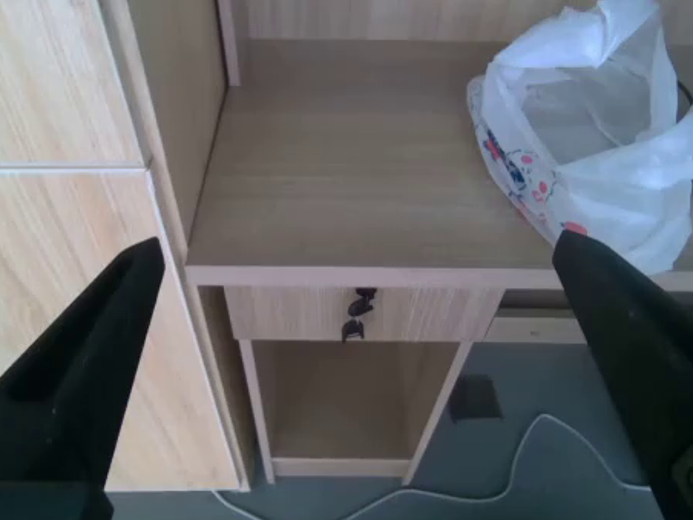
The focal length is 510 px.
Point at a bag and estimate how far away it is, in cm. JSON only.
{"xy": [607, 174], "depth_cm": 44.2}
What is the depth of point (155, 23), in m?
0.369
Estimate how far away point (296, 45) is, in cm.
73.4
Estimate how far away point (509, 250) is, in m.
0.507
